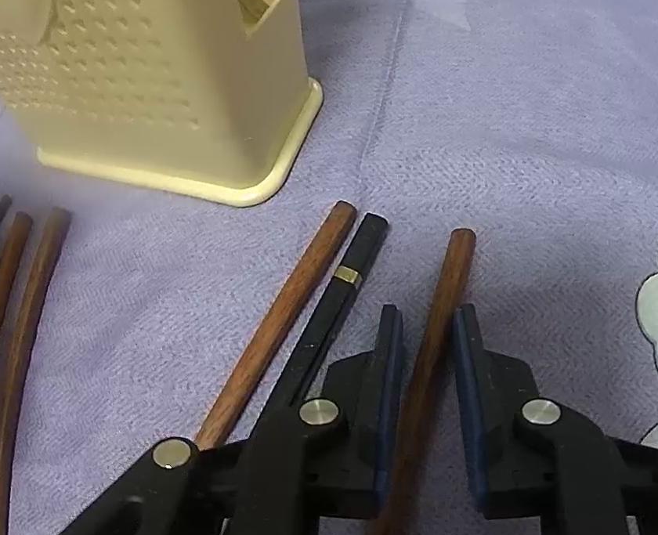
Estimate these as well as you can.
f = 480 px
Query: For my depth test, please say which of the spot at (x=229, y=159) and the spot at (x=39, y=222) is the farther object.
Result: spot at (x=39, y=222)
Query: What's the distance between the spot at (x=39, y=222) and the spot at (x=375, y=237)? Measure in mm. Leave out the unit.
Result: 141
Query: For this image, determine the depth of the spot at (x=500, y=319). Measure in mm. Leave out the unit.
Result: 126
Query: Is the spot at (x=434, y=1) nearer to the point the photo was taken from than the spot at (x=375, y=237)?
Result: no
Query: what depth is the spot at (x=558, y=104) at
Measure in mm. Leave out the unit.
Result: 157
